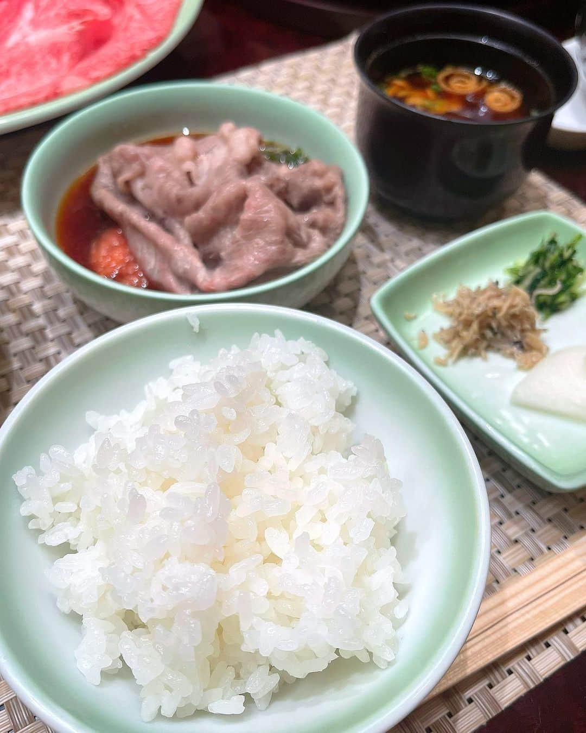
The longest visible dimension of the bowl of sliced beef at (195,199) is 12.4 centimeters.
Comparing the green ceramic bowl at (171,120) with the broth with oil droplets at (462,80) by longest dimension, the larger is the green ceramic bowl.
In this photo, of the broth with oil droplets at (462,80) and the bowl of sliced beef at (195,199), the more distant one is the broth with oil droplets.
